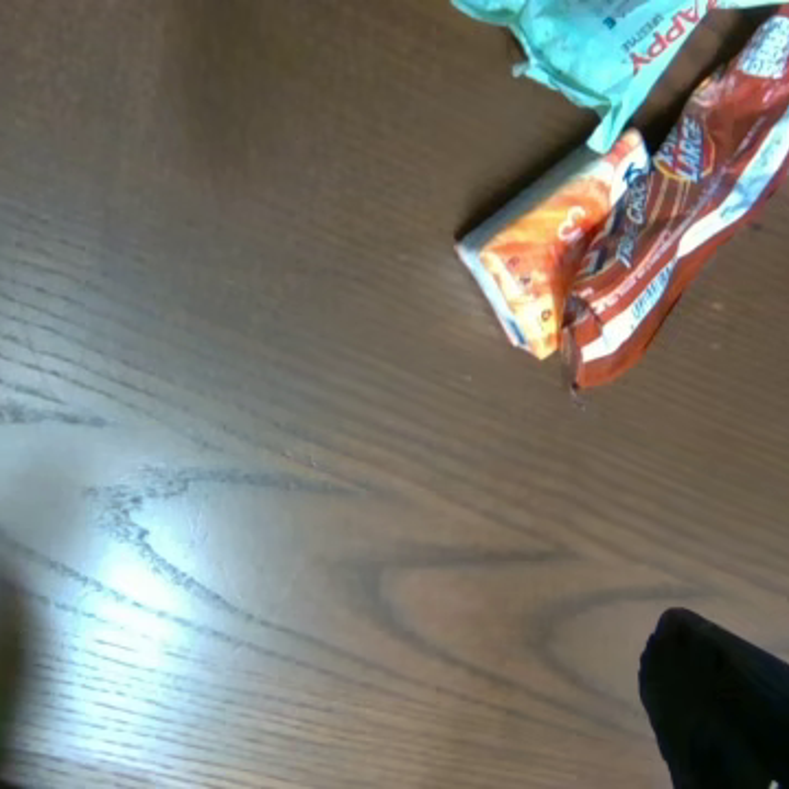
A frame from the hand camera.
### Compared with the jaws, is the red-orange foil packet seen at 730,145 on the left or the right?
right

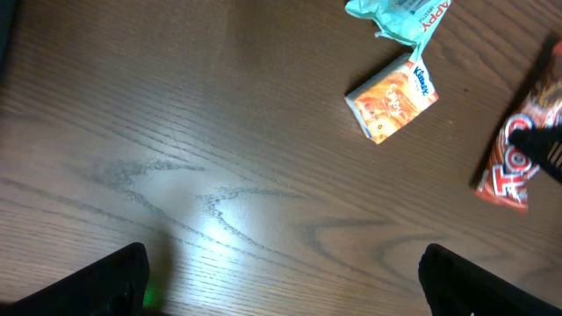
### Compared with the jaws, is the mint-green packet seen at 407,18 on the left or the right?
right

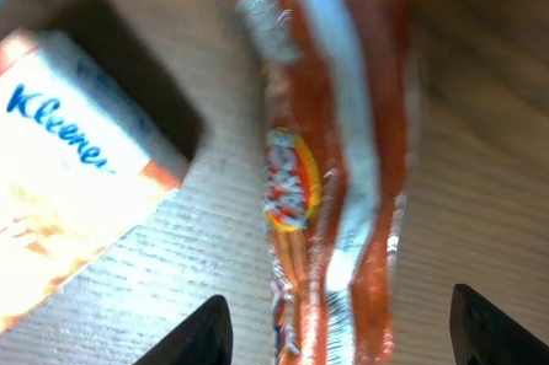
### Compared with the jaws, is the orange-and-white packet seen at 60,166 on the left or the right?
left

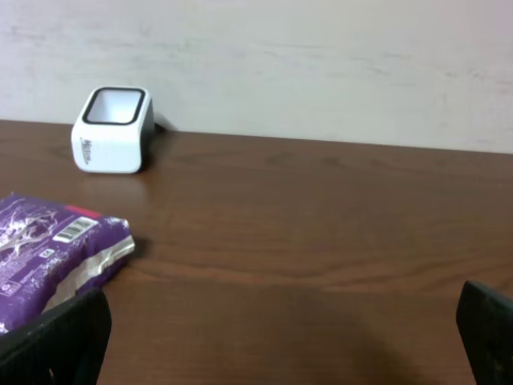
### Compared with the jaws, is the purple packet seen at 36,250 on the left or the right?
left

